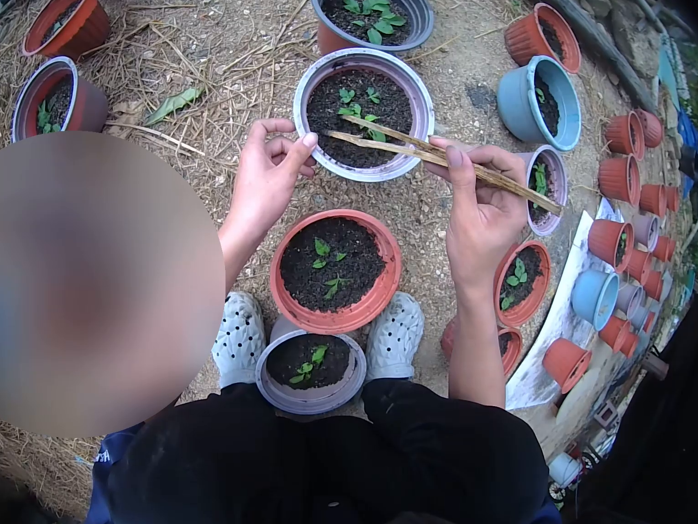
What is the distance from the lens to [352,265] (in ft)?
1.346

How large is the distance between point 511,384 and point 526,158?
0.735 meters

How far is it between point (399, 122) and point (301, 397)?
46.6 cm

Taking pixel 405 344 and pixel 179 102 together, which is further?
pixel 405 344

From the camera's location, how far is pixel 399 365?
0.509m

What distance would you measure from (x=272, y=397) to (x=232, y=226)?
29.3 cm

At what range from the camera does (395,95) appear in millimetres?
331

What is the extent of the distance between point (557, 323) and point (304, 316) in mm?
869

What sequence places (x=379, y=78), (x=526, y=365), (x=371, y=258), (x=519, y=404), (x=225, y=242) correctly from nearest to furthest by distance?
1. (x=225, y=242)
2. (x=379, y=78)
3. (x=371, y=258)
4. (x=526, y=365)
5. (x=519, y=404)

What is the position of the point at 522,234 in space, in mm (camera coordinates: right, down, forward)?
(451, -72, 627)

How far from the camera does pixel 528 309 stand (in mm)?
526

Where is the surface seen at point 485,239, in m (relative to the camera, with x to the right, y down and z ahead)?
(0.116, -0.020, 0.220)

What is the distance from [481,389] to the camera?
32.2 cm

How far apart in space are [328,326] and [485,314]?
0.713ft

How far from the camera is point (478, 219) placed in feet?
0.729

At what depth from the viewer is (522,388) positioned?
820 mm

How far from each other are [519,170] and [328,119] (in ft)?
0.797

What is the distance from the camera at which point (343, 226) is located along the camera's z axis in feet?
1.270

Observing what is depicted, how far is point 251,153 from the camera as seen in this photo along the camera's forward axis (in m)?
0.271

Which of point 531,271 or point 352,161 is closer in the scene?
point 352,161

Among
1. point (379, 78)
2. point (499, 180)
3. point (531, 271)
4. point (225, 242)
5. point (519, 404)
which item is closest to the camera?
point (499, 180)

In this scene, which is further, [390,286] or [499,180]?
[390,286]

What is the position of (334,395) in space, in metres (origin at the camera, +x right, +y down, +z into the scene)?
(-0.022, 0.233, 0.451)
